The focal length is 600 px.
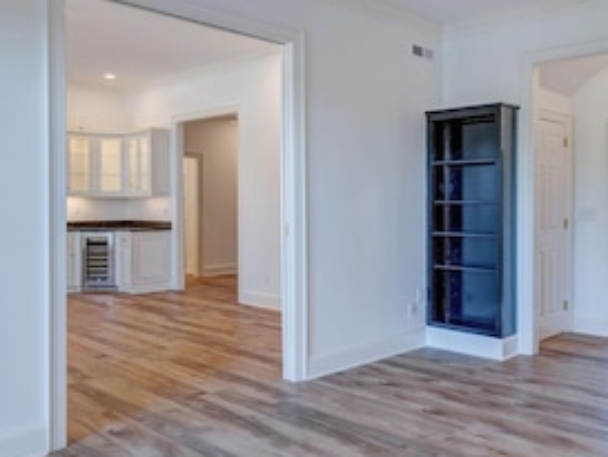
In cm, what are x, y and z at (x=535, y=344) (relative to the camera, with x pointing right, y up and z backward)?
(197, -97, -482)

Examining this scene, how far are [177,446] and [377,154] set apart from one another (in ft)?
8.58

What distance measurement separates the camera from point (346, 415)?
3.59 m

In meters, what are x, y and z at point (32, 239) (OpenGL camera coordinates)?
(-1.28, -0.05, -3.20)

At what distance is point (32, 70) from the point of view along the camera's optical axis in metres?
3.16

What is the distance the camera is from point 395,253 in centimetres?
496

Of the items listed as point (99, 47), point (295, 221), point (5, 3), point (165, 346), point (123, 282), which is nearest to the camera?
point (5, 3)

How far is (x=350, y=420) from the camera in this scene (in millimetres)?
3512

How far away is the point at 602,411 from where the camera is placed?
339 centimetres

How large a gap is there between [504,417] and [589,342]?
2217 mm

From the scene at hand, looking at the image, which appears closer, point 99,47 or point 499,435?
point 499,435

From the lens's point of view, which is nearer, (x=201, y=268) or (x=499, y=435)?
(x=499, y=435)

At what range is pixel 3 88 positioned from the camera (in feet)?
10.2

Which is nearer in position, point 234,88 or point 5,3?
point 5,3

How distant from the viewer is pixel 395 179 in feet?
16.2

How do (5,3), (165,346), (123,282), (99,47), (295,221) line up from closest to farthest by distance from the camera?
(5,3) < (295,221) < (165,346) < (99,47) < (123,282)

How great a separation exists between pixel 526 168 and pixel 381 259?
4.60 ft

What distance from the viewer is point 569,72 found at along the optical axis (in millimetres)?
5124

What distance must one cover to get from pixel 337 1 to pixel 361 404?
9.50ft

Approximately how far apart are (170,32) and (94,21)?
675mm

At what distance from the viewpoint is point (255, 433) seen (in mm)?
3383

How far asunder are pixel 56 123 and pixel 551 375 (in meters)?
3.53

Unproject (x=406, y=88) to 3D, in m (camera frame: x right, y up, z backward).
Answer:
(0.91, 1.20, -5.01)
